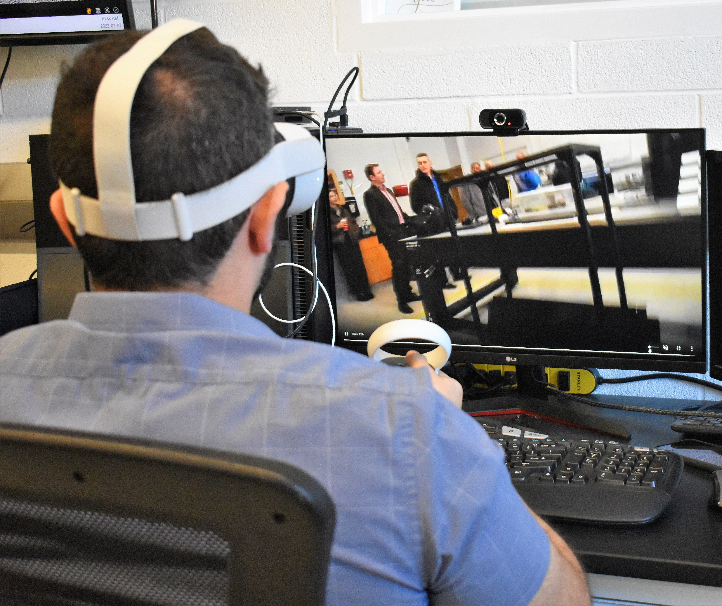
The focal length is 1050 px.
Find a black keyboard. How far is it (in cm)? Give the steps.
Pixel: (586, 475)
Edges: (475, 417), (671, 494)
Apparent size = √((671 − 475)² + (494 − 417)²) = 211 px
True size ≈ 27.5 cm
Distance = focal length × true size / apparent size = 1050 × 27.5 / 211 = 136.8 cm
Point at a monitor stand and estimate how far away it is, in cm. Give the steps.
Pixel: (548, 405)
Edges: (464, 406), (629, 431)
Apparent size = √((629 − 464)² + (431 − 406)²) = 167 px
True size ≈ 27.2 cm
Distance = focal length × true size / apparent size = 1050 × 27.2 / 167 = 171.0 cm
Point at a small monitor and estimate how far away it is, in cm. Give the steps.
Pixel: (528, 244)
Edges: (328, 224), (704, 261)
Apparent size = √((704 − 328)² + (261 − 224)²) = 378 px
True size ≈ 58.6 cm
Distance = focal length × true size / apparent size = 1050 × 58.6 / 378 = 162.8 cm
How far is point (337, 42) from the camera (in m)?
1.916
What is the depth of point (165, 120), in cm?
109.4
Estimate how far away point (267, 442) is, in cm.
103.1
